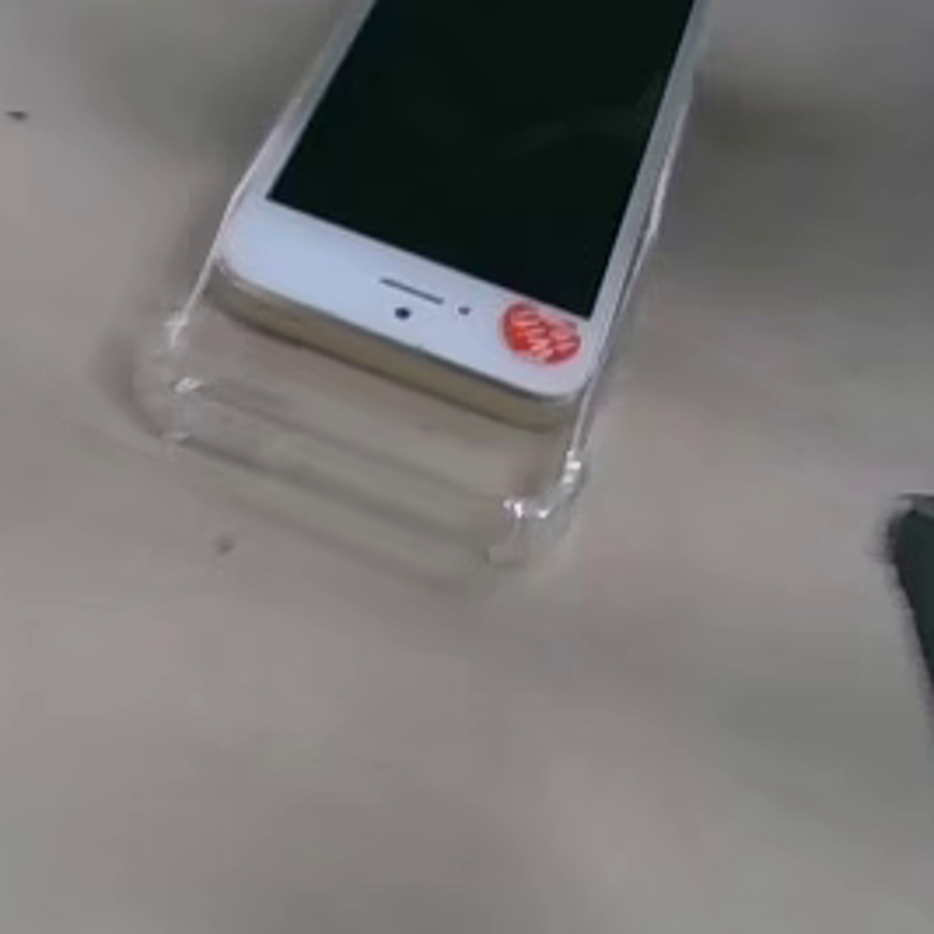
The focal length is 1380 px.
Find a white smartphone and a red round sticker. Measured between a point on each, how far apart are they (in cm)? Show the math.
White smartphone: pixel (446, 208), depth ≈ 19.8 cm
Red round sticker: pixel (536, 334), depth ≈ 18.7 cm
Offset in the image plane ≈ 2.2 cm
Depth offset = 19.8 - 18.7 = 1.1 cm
Total distance = sqrt(offset in the image plane^2 + depth offset^2) = sqrt(2.2^2 + 1.1^2) = 2.5 cm
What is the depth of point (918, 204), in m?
0.236
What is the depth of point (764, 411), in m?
0.199
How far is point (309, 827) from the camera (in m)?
0.143
